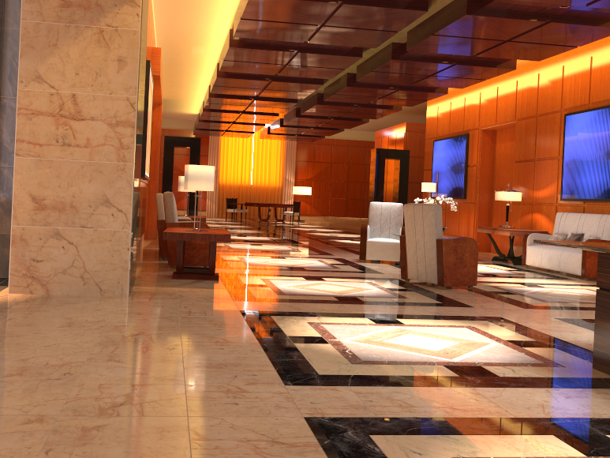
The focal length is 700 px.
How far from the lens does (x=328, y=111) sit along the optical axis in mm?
18280

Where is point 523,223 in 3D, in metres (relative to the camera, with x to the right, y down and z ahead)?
(4.05, -0.12, 13.23)

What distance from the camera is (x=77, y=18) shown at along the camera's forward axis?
19.7ft

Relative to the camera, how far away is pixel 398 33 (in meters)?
13.2

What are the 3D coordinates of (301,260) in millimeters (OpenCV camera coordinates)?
(-53, 491, 10833)

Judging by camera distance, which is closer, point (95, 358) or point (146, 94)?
point (95, 358)

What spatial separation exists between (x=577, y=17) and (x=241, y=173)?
74.0ft

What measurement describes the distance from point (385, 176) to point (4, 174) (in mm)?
17783

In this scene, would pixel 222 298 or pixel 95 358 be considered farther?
pixel 222 298

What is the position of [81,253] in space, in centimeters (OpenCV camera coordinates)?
(-198, 22, 611)

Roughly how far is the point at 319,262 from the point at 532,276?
3.07 metres

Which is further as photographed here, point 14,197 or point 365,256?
point 365,256

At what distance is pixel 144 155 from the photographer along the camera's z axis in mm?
8559

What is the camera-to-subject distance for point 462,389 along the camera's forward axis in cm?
370

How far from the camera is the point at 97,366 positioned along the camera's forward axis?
3726 mm

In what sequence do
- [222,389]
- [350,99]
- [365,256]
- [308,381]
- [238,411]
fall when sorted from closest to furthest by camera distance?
[238,411]
[222,389]
[308,381]
[365,256]
[350,99]

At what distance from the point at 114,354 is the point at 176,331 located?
0.82 meters

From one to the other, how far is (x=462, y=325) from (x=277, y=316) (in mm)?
1473

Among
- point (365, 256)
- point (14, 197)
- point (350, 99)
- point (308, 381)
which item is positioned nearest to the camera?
point (308, 381)

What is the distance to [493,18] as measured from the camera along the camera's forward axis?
28.4 ft

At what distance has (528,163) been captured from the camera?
13.1 m

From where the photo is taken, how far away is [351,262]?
1101 cm

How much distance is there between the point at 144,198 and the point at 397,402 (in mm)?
7919
